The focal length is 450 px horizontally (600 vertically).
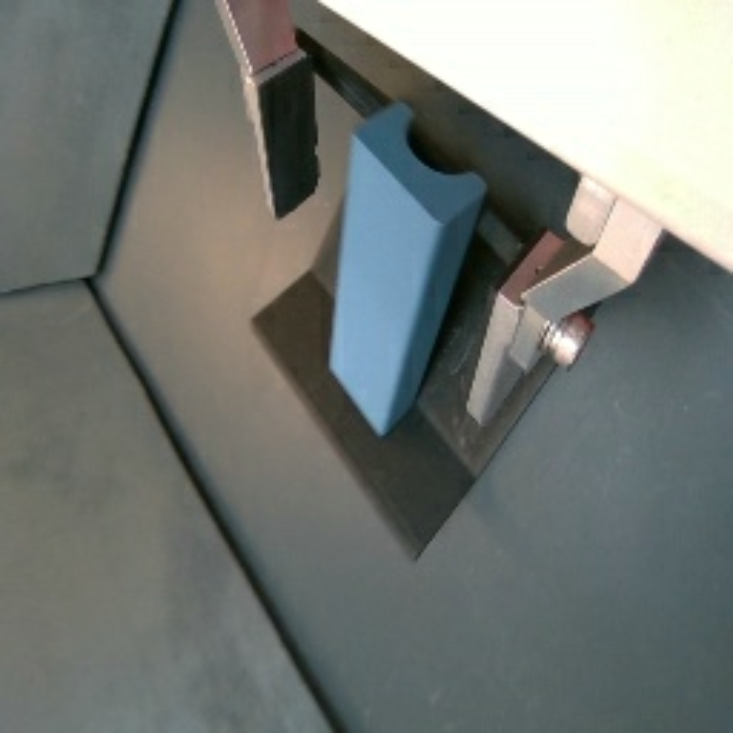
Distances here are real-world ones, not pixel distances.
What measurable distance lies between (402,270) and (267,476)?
17.2cm

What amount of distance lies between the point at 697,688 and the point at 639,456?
0.069 m

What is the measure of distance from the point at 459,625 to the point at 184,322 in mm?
229

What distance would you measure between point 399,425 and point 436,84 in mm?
120

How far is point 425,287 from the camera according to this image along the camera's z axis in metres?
0.142

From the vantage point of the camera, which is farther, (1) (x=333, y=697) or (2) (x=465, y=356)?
(1) (x=333, y=697)

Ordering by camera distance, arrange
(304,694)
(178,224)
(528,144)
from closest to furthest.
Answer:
(528,144)
(304,694)
(178,224)

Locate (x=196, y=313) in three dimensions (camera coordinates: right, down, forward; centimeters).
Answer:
(-11.1, -2.7, 30.5)

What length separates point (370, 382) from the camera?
0.192 metres

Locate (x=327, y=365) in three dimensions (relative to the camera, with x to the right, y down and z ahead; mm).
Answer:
(-15, 0, 221)

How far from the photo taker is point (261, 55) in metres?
0.127

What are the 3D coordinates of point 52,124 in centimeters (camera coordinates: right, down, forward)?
(-21.3, -12.7, 30.9)

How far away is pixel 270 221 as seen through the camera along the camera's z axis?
0.866ft

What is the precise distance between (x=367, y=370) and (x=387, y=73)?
113 millimetres

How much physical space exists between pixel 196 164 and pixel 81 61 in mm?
94

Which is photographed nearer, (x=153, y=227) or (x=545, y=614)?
(x=545, y=614)

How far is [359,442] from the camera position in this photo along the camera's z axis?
20.7cm

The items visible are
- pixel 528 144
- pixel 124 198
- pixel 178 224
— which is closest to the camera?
pixel 528 144

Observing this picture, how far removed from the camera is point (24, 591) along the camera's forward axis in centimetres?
28.4

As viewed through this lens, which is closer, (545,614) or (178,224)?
(545,614)

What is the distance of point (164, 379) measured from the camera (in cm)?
33.0

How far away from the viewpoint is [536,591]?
0.655 feet

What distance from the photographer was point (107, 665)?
269mm
